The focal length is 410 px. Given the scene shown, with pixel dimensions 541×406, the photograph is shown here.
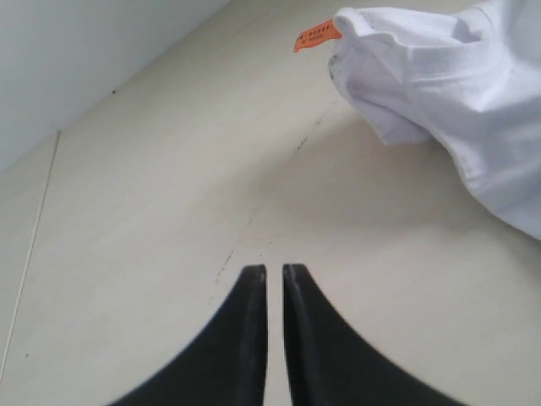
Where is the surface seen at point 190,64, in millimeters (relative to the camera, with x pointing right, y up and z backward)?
(-106, 178, -559)

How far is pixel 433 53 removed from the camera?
22.2 cm

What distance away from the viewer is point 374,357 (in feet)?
0.250

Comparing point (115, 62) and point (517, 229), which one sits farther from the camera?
point (115, 62)

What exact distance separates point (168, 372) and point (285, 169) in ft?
0.945

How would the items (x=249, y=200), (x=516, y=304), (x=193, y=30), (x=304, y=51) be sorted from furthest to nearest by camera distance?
(x=193, y=30) → (x=304, y=51) → (x=249, y=200) → (x=516, y=304)

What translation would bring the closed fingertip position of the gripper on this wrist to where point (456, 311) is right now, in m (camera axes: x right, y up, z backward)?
(0.095, -0.026, -0.109)

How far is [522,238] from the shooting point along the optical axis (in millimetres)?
230

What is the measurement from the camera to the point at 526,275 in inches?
8.67

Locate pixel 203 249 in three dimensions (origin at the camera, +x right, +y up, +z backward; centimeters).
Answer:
(-5.6, -4.2, -35.5)

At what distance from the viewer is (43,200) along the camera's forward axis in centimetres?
56.9

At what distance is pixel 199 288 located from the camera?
334 mm

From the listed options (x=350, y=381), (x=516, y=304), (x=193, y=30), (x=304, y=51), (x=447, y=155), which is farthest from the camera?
(x=193, y=30)

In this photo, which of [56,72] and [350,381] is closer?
[350,381]

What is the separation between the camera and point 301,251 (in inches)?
11.86

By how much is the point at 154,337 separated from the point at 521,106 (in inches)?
11.31

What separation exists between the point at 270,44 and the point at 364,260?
0.994 ft

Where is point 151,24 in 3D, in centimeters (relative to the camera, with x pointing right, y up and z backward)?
(-17.0, 25.0, -60.6)

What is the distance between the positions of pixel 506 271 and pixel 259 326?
0.181m

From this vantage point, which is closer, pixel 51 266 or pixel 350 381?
pixel 350 381

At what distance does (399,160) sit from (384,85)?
0.197 feet

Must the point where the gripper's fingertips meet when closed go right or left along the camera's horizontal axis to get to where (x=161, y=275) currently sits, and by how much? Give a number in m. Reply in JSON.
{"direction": "left", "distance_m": 0.095}

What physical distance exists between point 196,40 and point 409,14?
381 millimetres

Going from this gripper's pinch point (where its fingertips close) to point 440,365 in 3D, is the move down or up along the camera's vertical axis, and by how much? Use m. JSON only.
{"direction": "down", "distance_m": 0.051}

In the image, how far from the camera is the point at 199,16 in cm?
61.2

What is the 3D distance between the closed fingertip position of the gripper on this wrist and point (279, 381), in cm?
16.0

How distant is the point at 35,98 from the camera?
0.642m
